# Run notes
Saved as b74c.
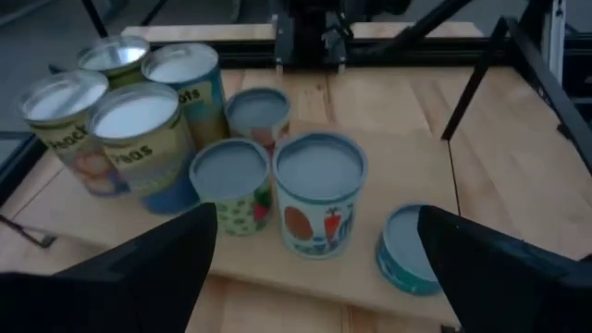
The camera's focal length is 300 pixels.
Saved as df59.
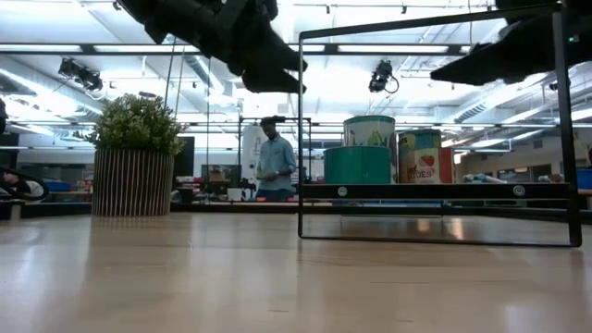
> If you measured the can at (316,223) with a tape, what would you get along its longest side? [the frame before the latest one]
About 0.100 m.
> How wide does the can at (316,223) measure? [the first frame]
About 0.060 m.
